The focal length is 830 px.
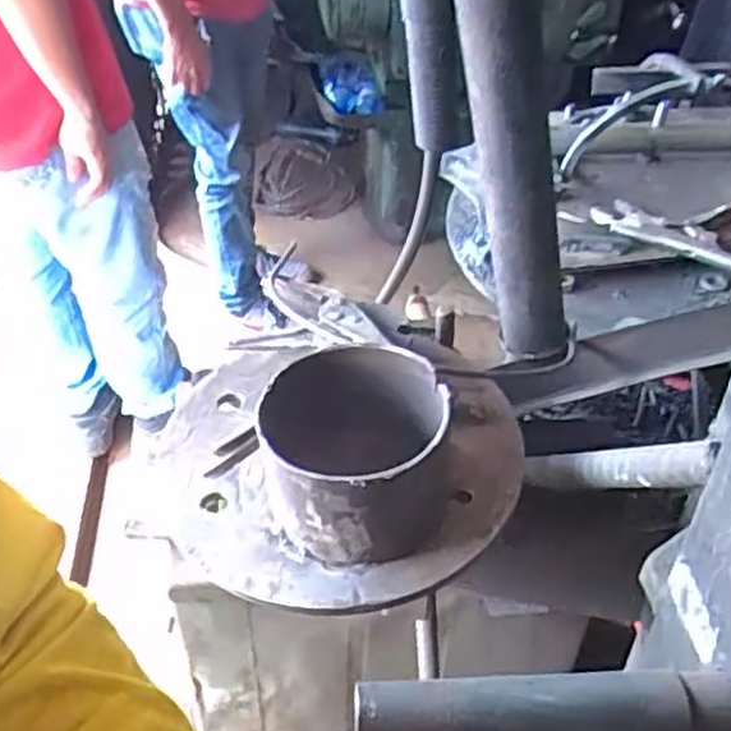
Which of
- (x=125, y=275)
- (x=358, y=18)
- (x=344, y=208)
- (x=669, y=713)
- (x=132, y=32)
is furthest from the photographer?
(x=344, y=208)

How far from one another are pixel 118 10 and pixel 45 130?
1.954 feet

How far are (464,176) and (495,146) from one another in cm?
34.8

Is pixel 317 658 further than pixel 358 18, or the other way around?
pixel 358 18

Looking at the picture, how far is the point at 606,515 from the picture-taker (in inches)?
24.16

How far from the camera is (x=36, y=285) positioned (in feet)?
4.946

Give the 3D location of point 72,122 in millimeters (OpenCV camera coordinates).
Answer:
(-393, -327, 1109)

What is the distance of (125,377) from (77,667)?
4.240ft

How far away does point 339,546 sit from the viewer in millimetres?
476

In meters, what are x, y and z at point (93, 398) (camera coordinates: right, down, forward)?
(-0.527, 0.063, 1.616)

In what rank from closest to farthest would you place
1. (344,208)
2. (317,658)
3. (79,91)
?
(317,658) < (79,91) < (344,208)

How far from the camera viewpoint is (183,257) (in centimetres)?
220.3

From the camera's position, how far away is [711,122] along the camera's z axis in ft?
3.020

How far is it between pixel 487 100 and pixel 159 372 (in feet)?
3.765

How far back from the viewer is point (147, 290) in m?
1.409

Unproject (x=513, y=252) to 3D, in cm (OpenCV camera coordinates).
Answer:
(10.5, -8.0, 58.4)

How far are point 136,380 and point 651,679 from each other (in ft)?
4.351

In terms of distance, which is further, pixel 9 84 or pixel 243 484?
pixel 9 84

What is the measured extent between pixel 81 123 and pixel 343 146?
4.552 ft

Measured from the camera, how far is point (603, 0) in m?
1.799

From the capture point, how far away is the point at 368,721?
340 millimetres

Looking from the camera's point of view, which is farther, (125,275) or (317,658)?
(125,275)

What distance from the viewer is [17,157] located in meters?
1.145
